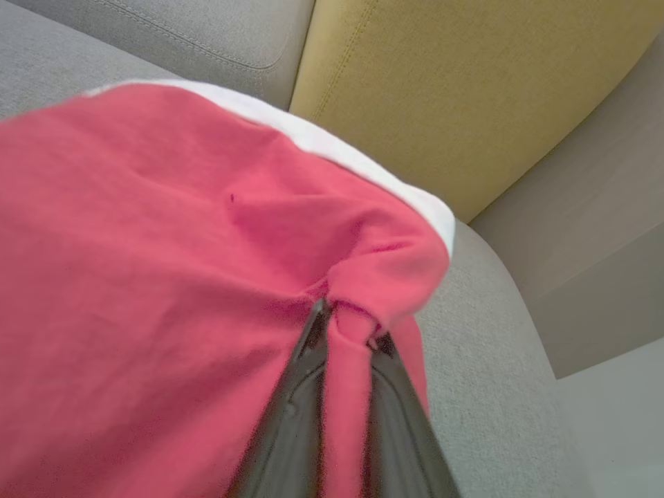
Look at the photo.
Operator: What is the depth value of pixel (414, 47)? (in centimetres)
Robot: Relative to the camera, pixel (414, 47) sits at a depth of 34.1 centimeters.
Operator: From the camera's point of view, is pixel (591, 126) more than 20 centimeters away?
Robot: Yes.
Operator: Could you tell me how far apart pixel (629, 335) and pixel (414, 47) really are? (in centimetres)
Robot: Measured point to point, pixel (629, 335) and pixel (414, 47) are 43.6 centimeters apart.
Operator: Give the depth of pixel (605, 119) relative to the camera. (in centimetres)
Robot: Along the camera's viewing axis, pixel (605, 119) is 40.0 centimeters out.
Operator: Please report the distance between the lens and pixel (629, 335). (in centimetres)
Robot: The depth at pixel (629, 335) is 41.5 centimeters.
Operator: Between pixel (500, 207) and pixel (533, 163), what's the distance? (in centimetres)
Robot: Pixel (500, 207) and pixel (533, 163) are 8.8 centimeters apart.
